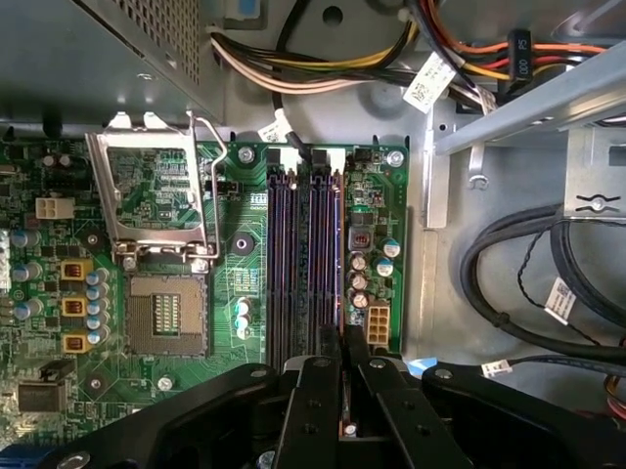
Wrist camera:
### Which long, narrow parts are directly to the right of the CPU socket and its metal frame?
The memory slots

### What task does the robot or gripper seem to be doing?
Installing or removing a memory module

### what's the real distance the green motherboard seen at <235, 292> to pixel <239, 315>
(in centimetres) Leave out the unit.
1.1

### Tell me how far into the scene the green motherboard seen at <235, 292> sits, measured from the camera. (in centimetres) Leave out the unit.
19.2

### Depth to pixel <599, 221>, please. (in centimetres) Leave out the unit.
14.8

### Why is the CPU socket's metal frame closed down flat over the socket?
It isn't closed; the metal frame is swung open, leaving the socket exposed.

